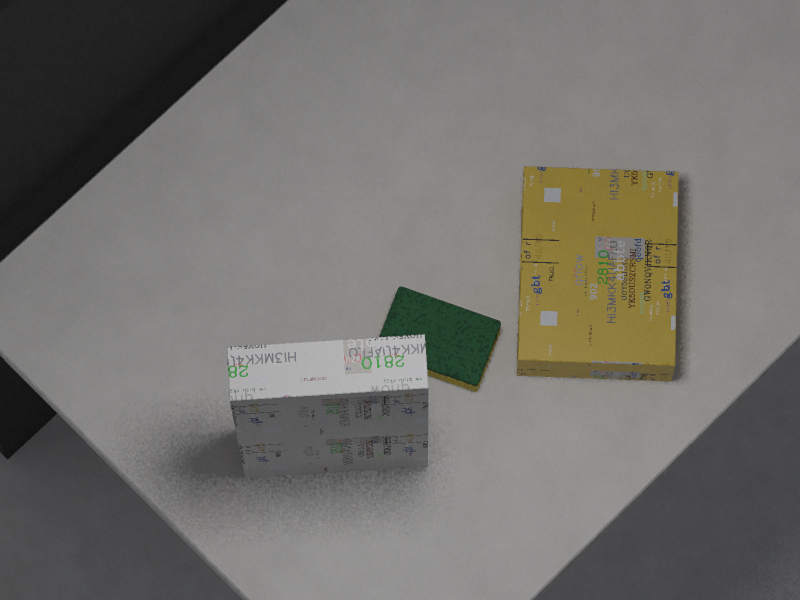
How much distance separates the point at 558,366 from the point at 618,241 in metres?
0.15

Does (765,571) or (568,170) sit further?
(765,571)

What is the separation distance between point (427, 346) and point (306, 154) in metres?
0.26

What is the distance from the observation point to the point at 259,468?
11.314ft

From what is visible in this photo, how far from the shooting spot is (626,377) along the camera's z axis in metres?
3.50

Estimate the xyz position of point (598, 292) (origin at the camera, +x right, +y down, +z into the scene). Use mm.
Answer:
(206, -8, 3477)

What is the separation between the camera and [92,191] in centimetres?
357.6

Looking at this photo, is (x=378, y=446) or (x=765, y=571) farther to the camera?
(x=765, y=571)

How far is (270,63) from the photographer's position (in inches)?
142.46

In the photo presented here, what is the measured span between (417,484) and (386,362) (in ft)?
0.99

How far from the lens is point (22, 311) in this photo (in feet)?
11.60

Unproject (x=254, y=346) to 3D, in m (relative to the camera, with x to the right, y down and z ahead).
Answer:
(-0.139, 0.045, 3.213)

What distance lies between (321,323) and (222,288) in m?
0.11

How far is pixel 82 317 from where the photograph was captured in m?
3.54

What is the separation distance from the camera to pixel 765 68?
3.61m

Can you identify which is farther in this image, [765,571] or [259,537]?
[765,571]

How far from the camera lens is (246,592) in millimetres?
3446
